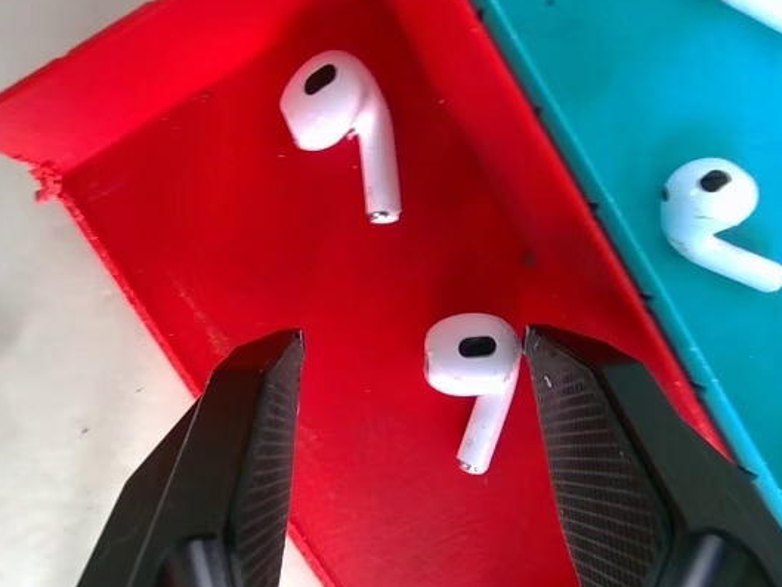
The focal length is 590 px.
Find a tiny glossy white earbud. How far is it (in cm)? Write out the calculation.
Location: (333, 99)
Endpoints: (309, 59), (390, 222)
Size in the image = √((390 − 309)² + (222 − 59)²) = 182 px
True size ≈ 3.4 cm
Distance = focal length × true size ÷ size in the image = 590 × 3.4 ÷ 182 = 11.0 cm
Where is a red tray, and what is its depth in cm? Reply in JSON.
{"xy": [232, 232], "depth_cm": 12.2}
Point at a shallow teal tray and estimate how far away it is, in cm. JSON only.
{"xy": [773, 107], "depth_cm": 12.1}
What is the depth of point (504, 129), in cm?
10.2
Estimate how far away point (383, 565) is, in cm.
12.6
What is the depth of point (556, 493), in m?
0.10
